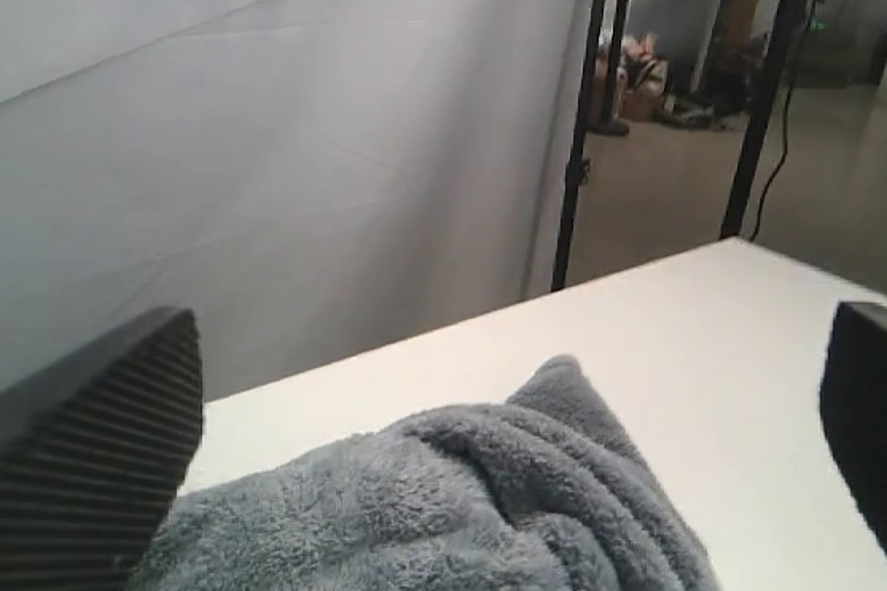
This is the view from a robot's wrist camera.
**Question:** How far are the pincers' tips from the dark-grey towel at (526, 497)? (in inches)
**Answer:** 7.2

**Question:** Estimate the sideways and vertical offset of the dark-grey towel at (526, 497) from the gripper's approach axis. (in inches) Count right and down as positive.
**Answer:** 0.2, 5.2

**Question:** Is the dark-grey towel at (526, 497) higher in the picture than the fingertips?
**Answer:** no

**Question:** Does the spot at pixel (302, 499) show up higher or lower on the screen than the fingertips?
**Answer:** lower

